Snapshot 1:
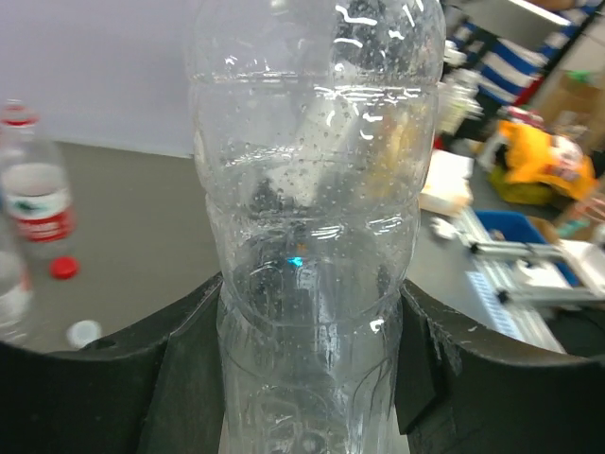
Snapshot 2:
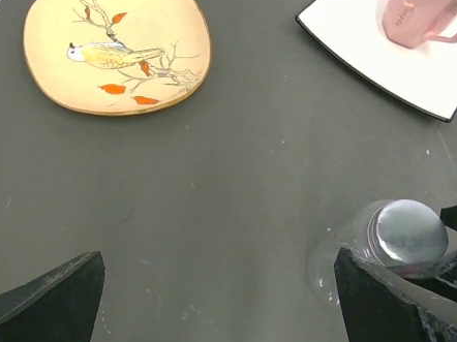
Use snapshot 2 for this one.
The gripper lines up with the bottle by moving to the right.
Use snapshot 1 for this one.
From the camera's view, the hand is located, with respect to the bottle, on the right.
